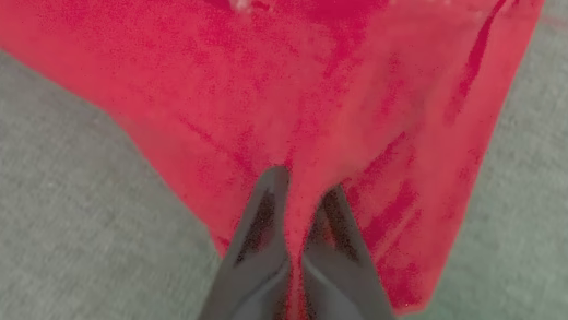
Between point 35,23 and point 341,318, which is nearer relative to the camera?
point 341,318

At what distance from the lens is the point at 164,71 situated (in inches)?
5.44

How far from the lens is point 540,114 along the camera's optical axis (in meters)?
0.151

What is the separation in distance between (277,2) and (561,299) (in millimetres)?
102

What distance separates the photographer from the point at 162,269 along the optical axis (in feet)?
0.447

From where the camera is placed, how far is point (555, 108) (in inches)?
5.99

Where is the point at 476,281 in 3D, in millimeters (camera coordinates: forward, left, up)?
(137, -47, -29)

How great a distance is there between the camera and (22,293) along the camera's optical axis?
0.135 m

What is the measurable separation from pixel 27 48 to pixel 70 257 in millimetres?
57

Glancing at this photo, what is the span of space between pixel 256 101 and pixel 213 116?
0.011 meters

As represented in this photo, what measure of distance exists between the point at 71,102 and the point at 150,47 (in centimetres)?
2.6

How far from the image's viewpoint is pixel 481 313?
13.5 centimetres

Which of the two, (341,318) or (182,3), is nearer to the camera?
(341,318)

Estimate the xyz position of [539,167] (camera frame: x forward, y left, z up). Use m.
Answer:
(0.146, -0.069, -0.002)

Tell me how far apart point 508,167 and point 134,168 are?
0.099 meters

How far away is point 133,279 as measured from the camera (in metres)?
0.136

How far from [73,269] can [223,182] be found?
0.043m

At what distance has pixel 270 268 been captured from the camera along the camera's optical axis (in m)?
0.077

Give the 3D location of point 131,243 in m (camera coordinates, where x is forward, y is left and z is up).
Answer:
(0.138, 0.038, -0.020)

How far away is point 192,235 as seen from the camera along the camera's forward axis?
138 millimetres
